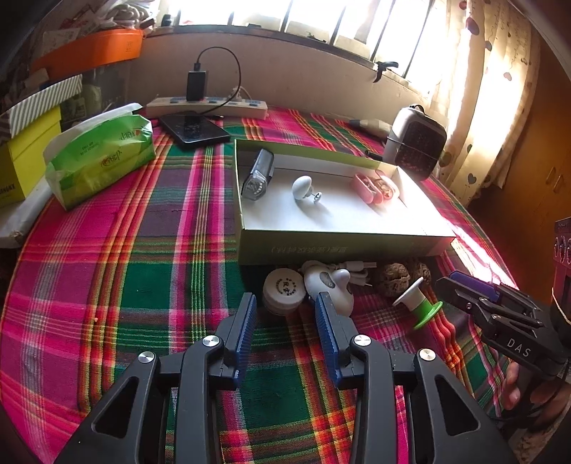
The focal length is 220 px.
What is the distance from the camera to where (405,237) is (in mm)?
172

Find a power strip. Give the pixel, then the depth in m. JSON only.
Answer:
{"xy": [207, 105], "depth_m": 0.351}

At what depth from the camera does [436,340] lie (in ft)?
0.48

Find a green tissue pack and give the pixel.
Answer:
[104,157]

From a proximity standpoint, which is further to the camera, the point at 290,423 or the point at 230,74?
the point at 230,74

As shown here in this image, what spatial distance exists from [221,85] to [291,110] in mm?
202

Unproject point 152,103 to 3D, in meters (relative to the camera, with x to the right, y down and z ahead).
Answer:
(-0.272, -0.285, 0.322)

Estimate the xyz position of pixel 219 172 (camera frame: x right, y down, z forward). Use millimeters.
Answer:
(-74, -79, 232)

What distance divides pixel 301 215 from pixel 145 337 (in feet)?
0.55

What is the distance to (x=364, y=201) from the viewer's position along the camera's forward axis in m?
0.26

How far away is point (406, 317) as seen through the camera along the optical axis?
15.9 cm

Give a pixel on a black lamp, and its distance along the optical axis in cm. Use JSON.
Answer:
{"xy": [257, 175], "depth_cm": 19.1}

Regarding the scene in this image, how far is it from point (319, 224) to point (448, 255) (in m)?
0.19

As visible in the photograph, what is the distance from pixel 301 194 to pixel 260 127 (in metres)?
0.21

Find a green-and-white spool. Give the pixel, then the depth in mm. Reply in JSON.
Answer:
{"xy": [417, 303], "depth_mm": 143}

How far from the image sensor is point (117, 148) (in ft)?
0.55

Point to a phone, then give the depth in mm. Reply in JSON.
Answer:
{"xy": [194, 130], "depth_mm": 280}

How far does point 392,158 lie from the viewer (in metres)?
0.35

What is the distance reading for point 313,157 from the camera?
258mm

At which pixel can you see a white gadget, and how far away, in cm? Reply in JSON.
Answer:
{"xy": [329, 285], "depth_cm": 13.4}

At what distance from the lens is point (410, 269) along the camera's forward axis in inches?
6.85

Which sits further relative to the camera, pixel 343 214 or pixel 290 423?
pixel 343 214

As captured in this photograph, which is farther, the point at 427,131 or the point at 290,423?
the point at 427,131
